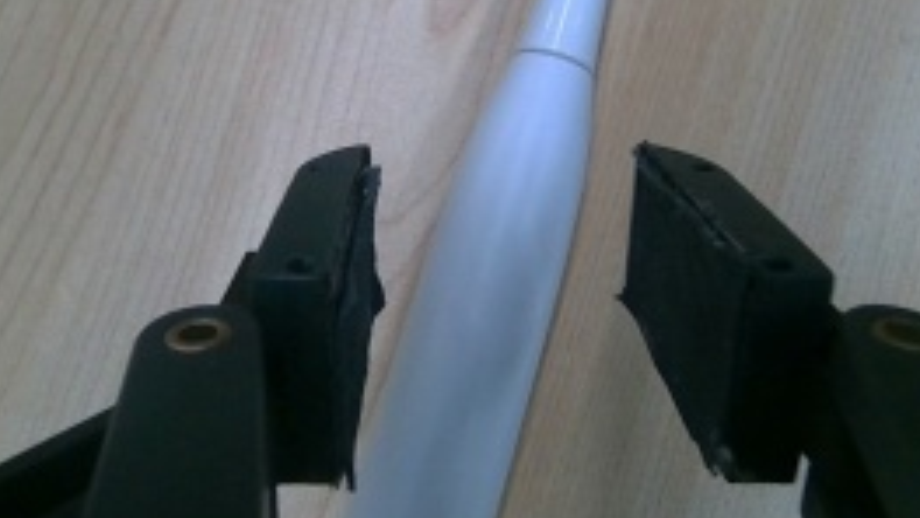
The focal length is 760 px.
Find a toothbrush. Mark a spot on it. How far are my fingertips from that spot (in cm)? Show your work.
Where the fingertips would meet: pixel (488, 215), depth ≈ 11.4 cm
Toothbrush: pixel (456, 393), depth ≈ 13.5 cm
Ahead = object depth - fingertip depth = 13.5 - 11.4 = 2.1 cm
Right of the fingertips ≈ -0.4 cm
Down from the fingertips ≈ 3.3 cm
Distance = √(ahead² + right² + down²) = √(2.1² + (-0.4)² + 3.3²) = 3.9 cm
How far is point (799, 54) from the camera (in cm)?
15.5
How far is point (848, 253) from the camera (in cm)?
14.8
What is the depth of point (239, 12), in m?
0.161
